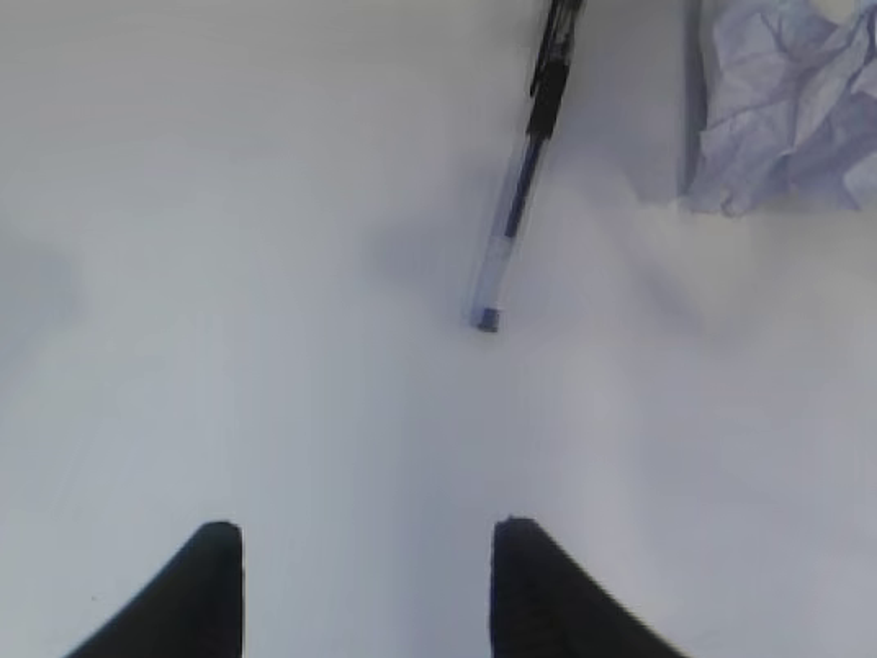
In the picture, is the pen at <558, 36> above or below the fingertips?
The pen at <558, 36> appears above the fingertips in the picture.
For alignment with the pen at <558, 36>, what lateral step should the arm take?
From here, 7.9 centimeters right.
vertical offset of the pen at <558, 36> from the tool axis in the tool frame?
It's 8.0 centimeters up.
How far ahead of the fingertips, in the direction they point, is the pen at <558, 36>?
25.6 centimeters along the approach axis.
